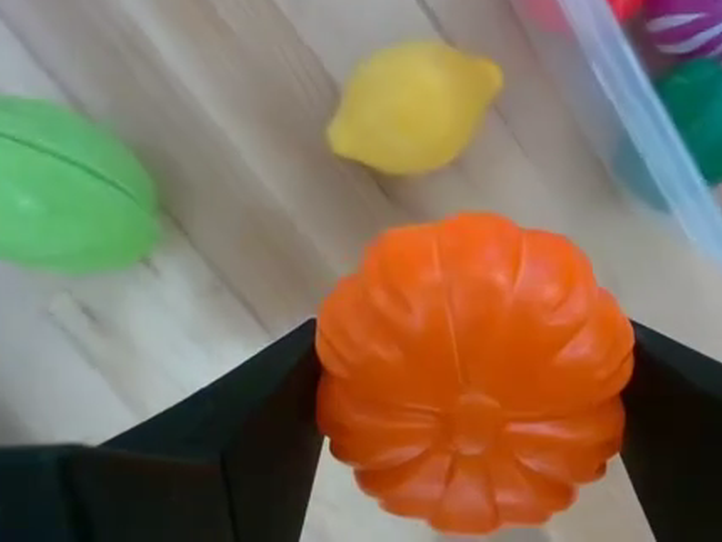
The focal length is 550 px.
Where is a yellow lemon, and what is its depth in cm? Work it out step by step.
Pixel: (422, 89)
Edge pixels: (387, 172), (442, 44)
Apparent size = √((442 - 387)² + (172 - 44)²) = 139 px
Physical size ≈ 4.4 cm
Distance = focal length · physical size / apparent size = 550 · 4.4 / 139 = 17.4 cm
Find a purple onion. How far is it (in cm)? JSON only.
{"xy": [712, 22], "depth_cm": 18.5}
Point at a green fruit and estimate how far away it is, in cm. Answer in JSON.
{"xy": [26, 182], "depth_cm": 14.5}
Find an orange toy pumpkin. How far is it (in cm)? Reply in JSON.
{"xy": [474, 341], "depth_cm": 7.6}
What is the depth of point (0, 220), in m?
0.15
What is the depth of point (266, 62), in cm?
19.6
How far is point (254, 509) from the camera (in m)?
0.07
